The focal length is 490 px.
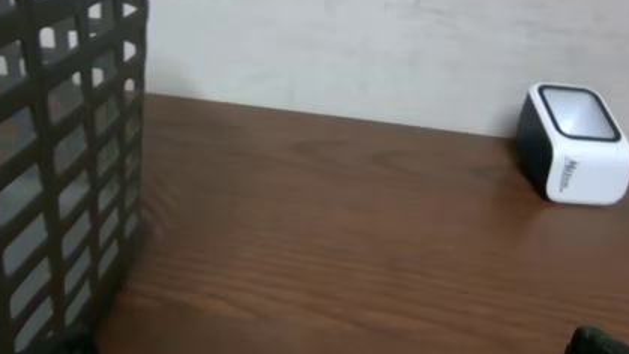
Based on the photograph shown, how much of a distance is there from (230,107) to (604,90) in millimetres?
459

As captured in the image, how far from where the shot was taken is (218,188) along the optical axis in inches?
17.85

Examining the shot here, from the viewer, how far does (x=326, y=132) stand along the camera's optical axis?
0.577m

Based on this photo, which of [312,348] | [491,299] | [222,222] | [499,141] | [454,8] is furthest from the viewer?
[499,141]

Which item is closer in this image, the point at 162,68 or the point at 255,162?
the point at 255,162

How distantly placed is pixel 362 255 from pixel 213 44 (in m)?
0.344

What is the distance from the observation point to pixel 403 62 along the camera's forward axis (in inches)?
23.03

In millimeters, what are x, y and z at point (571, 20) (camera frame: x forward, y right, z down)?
(546, 292, -179)

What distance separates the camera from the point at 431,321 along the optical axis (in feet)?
1.097

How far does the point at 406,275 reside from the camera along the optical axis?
14.74 inches

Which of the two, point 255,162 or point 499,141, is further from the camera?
point 499,141

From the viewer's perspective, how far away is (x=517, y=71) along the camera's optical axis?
577 millimetres

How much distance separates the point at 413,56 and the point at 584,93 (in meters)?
0.193

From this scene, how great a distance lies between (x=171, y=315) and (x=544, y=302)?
27.0cm

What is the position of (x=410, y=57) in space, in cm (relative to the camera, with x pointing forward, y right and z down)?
(58.1, 11.5, -14.3)

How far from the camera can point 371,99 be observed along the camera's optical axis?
61.2cm

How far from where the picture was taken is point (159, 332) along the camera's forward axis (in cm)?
30.6

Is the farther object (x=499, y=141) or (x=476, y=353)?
(x=499, y=141)

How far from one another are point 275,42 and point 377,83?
0.133 meters

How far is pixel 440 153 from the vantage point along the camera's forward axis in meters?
0.558

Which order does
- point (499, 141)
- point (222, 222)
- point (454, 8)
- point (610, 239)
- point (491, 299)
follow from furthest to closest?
point (499, 141)
point (454, 8)
point (610, 239)
point (222, 222)
point (491, 299)

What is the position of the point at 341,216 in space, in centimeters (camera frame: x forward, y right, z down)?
(43.3, 2.4, 3.5)

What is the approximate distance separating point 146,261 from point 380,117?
36.1 cm
